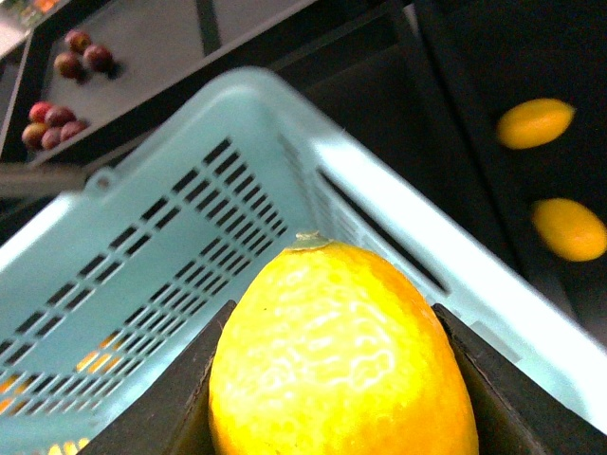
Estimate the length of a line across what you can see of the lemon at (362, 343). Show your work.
Physical size: about 4.6 cm
Edges: (218, 343), (449, 343)
Size in pixels = 449 - 218 = 231 px
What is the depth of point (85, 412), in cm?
38.0
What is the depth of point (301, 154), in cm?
25.1
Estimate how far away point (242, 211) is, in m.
0.33
